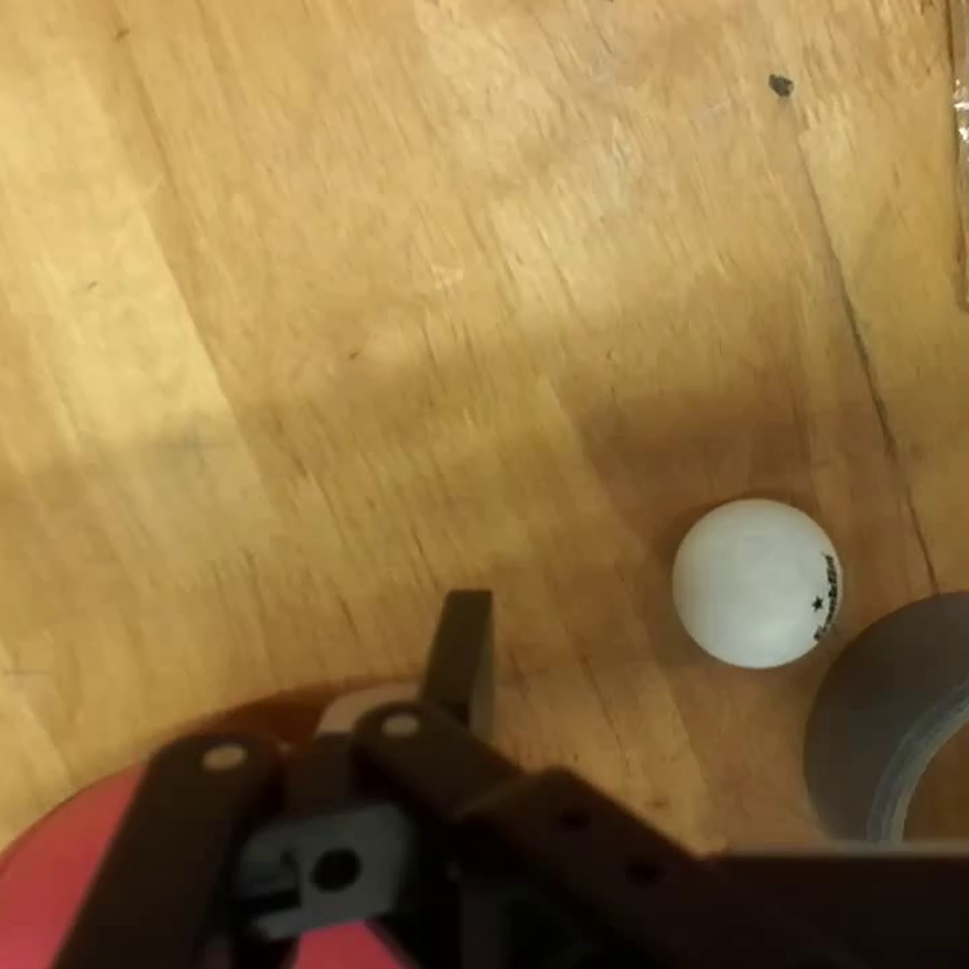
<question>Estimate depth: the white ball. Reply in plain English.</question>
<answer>It's about 0.224m away.</answer>
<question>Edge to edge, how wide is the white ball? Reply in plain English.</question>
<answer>Around 0.039m, I'd say.</answer>
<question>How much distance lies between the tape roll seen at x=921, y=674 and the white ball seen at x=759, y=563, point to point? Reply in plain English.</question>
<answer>That's roughly 0.046m.</answer>
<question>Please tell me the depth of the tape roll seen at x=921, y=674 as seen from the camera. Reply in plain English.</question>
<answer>The camera is 0.227m from the tape roll seen at x=921, y=674.</answer>
